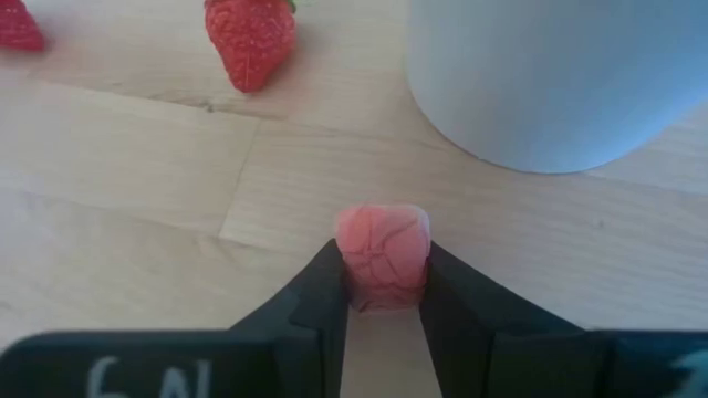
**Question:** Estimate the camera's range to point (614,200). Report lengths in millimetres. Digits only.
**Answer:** 114

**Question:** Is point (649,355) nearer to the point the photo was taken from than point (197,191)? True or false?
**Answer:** true

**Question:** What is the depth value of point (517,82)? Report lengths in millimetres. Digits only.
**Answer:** 88

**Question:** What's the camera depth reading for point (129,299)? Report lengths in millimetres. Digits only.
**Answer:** 117

